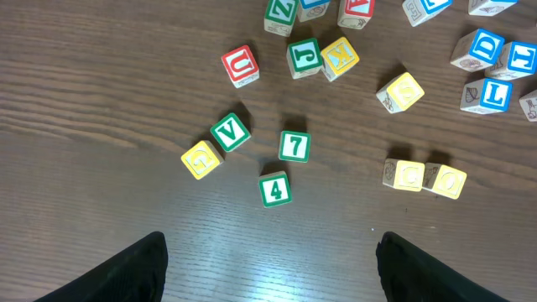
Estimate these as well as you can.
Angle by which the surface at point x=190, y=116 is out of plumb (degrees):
90
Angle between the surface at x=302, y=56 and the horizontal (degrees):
1
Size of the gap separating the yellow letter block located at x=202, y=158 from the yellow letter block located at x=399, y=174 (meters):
0.178
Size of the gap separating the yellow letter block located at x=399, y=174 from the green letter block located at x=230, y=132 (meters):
0.150
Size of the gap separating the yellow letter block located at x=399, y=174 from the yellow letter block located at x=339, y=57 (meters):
0.104
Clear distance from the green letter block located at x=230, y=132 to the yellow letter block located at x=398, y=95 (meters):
0.142
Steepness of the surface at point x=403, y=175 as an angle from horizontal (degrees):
1
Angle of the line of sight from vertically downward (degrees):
2
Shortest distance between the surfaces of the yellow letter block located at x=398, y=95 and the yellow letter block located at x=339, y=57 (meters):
0.038
